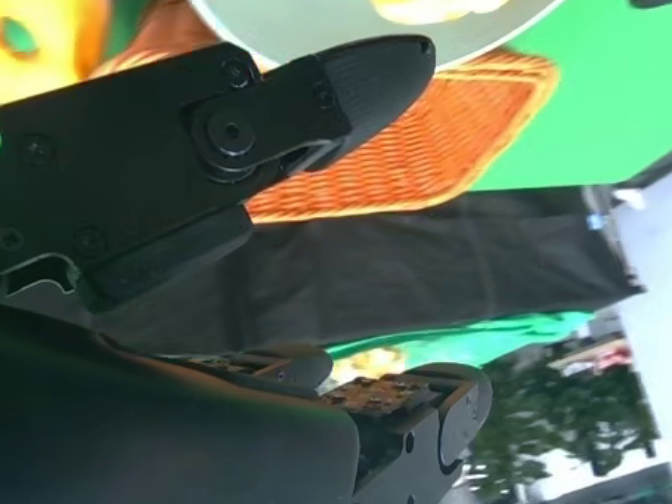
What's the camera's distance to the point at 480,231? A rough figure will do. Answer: Roughly 117cm.
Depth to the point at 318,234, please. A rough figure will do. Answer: Roughly 103cm.
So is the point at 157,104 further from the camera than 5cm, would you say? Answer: Yep.
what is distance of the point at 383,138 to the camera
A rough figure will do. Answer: Roughly 50cm.
